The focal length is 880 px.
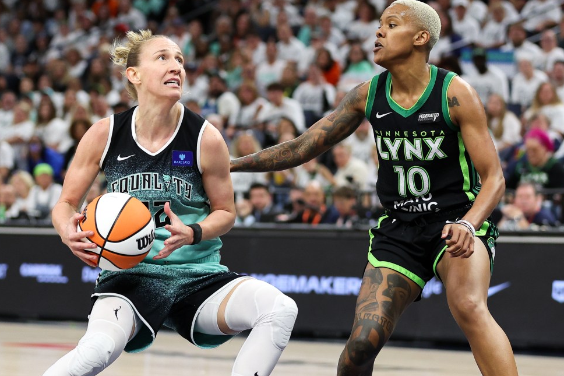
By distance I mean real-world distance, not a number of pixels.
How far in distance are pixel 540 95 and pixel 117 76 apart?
7.97 metres

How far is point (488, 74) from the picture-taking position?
1214 cm

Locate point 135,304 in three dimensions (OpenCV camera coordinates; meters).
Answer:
(-0.68, 0.54, 4.13)

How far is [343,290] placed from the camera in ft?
30.1

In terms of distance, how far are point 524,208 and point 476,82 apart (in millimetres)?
3393

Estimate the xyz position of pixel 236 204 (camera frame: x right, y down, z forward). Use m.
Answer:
(-0.53, 0.19, 10.29)

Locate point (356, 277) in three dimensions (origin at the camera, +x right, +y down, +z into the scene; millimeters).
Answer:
(771, 924, 9113)

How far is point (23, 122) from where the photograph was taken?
1484 cm

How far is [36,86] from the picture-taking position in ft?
56.7

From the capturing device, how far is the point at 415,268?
452 cm

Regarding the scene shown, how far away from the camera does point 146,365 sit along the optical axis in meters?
7.42

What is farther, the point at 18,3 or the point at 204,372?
the point at 18,3

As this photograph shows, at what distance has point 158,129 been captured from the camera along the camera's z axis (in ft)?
14.4

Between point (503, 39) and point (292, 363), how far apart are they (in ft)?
25.6

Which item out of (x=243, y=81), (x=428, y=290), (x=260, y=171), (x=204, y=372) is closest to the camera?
(x=260, y=171)

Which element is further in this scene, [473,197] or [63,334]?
[63,334]

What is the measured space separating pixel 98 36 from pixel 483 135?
14903mm

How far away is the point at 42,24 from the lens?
1939cm

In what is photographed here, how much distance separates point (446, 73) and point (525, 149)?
19.6ft

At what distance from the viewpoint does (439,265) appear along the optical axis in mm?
4463

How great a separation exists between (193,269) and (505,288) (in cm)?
509

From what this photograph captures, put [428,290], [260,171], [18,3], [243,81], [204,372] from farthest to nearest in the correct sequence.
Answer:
[18,3] > [243,81] > [428,290] > [204,372] > [260,171]

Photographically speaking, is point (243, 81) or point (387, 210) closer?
point (387, 210)
